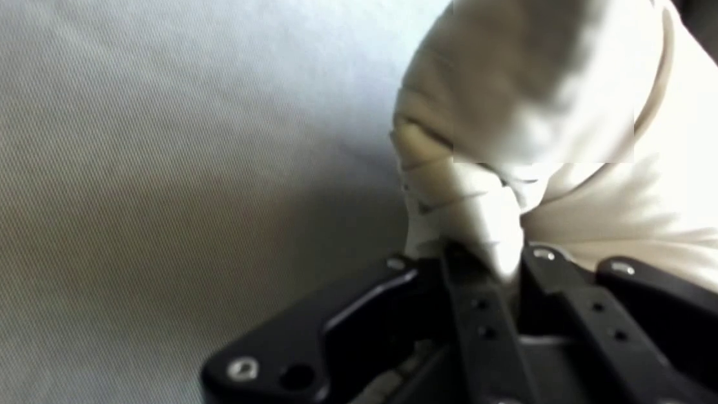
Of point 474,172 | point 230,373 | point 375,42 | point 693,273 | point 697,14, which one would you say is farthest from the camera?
point 697,14

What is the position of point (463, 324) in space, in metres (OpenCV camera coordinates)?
(0.020, 0.024, 0.091)

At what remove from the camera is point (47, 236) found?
22.8cm

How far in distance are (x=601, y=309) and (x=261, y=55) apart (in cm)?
22.9

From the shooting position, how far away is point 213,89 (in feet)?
0.86

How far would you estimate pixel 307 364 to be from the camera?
0.294 ft

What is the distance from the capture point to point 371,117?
0.31 m

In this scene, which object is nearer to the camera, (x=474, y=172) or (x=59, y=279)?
(x=474, y=172)

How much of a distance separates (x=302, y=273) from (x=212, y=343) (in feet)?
0.20

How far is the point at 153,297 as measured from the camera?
0.825 feet

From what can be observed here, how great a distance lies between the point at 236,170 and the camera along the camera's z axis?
0.876 feet

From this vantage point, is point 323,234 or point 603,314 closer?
point 603,314

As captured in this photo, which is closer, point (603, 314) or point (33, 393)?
point (603, 314)

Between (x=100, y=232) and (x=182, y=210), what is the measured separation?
3.9cm

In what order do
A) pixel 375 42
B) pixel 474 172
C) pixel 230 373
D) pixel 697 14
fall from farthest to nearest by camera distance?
pixel 697 14 → pixel 375 42 → pixel 474 172 → pixel 230 373

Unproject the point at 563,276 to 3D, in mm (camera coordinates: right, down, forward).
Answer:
(51, 18, 116)

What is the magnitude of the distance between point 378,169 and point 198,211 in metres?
0.11

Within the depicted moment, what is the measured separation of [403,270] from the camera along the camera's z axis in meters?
0.12

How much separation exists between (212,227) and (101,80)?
0.09 meters

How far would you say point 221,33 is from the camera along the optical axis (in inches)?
10.20

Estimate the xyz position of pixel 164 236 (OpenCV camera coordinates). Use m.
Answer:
(-0.101, 0.018, 0.252)

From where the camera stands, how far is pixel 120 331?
0.24m

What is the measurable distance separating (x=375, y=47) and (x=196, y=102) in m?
0.12
